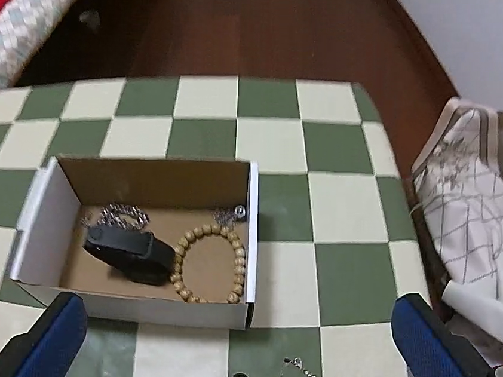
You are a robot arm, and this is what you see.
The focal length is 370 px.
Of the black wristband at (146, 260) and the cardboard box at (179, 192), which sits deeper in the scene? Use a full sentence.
For the black wristband at (146, 260) versus the cardboard box at (179, 192), the deeper object is the cardboard box.
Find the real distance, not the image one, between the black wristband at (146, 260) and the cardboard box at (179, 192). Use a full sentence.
The Euclidean distance from the black wristband at (146, 260) to the cardboard box at (179, 192) measures 0.077 m.
